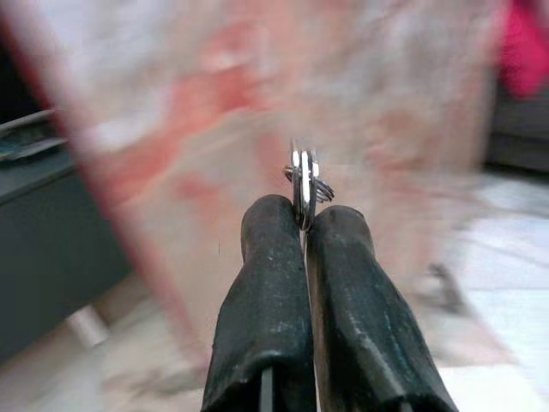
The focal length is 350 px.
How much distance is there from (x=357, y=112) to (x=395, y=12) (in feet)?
0.375

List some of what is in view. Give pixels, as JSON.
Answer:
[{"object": "metal key ring", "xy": [300, 176]}]

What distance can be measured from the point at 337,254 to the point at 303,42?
22.4cm

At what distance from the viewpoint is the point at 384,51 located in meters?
0.355

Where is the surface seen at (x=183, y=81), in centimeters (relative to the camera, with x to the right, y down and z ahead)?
(-5.2, -6.8, 19.3)

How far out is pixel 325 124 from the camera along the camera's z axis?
0.306 meters

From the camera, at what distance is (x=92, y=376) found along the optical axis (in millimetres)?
894

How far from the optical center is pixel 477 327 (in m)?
0.875

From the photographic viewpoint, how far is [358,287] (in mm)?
62

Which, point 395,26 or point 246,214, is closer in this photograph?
point 246,214

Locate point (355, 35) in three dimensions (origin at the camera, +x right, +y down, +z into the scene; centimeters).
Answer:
(7.0, -14.9, 30.7)

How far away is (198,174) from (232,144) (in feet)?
0.102

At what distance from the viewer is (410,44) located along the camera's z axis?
397 millimetres

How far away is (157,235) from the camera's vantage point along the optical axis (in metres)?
0.208

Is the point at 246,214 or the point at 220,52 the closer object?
the point at 246,214

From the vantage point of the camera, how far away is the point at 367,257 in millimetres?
71

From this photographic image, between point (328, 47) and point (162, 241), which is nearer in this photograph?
point (162, 241)

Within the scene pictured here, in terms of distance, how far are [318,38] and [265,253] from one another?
243 mm
